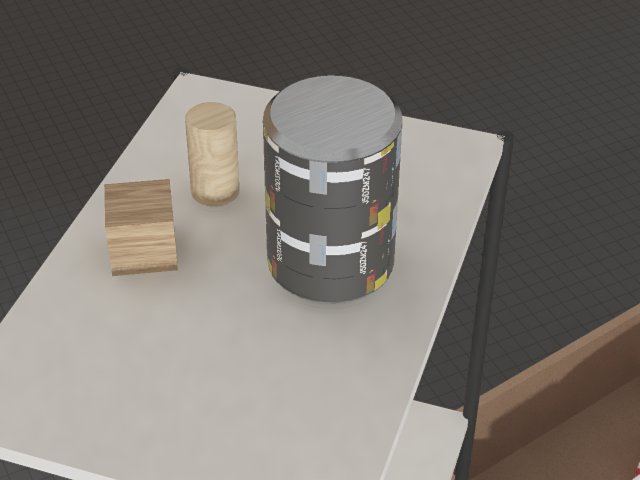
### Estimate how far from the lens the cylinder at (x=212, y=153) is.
Approx. 75.8cm

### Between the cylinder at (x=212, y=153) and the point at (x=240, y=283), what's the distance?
Approx. 8.1cm

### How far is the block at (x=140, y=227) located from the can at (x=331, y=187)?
Approx. 12.2cm

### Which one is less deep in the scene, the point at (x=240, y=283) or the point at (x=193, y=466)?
The point at (x=193, y=466)

